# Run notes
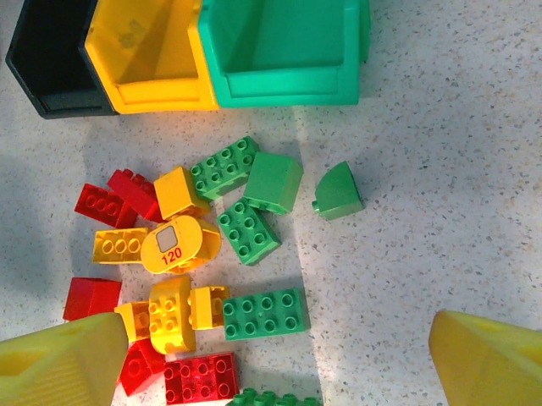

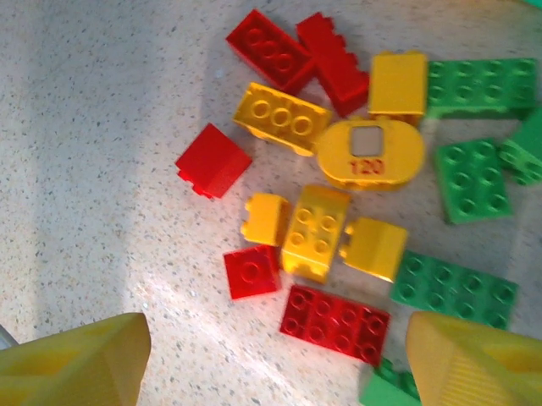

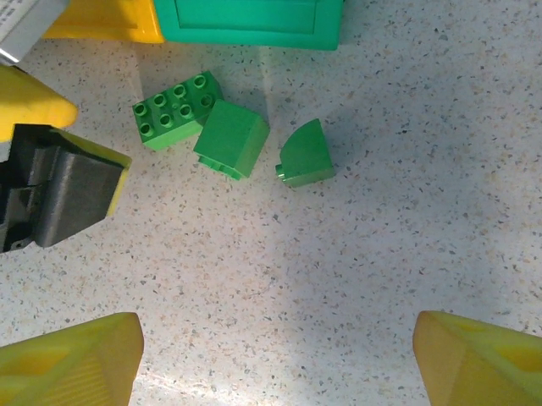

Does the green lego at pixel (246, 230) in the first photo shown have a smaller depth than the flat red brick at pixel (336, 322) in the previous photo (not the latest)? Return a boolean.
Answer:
False
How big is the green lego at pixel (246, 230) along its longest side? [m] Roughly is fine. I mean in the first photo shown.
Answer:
0.05 metres
